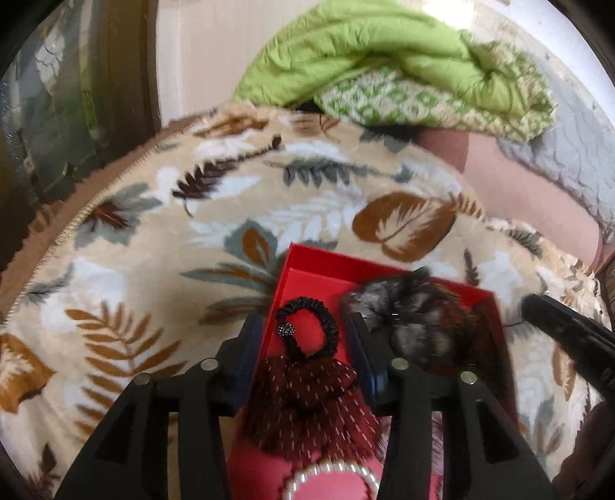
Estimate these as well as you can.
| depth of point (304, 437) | 11.2 centimeters. |
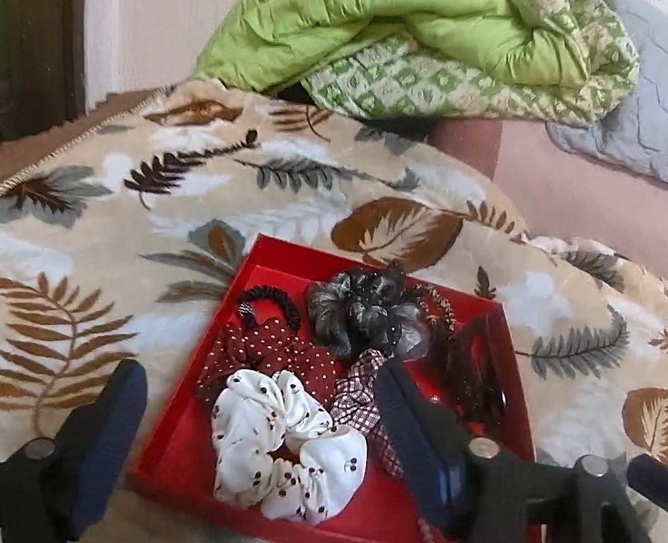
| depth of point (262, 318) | 32.2 centimeters. |
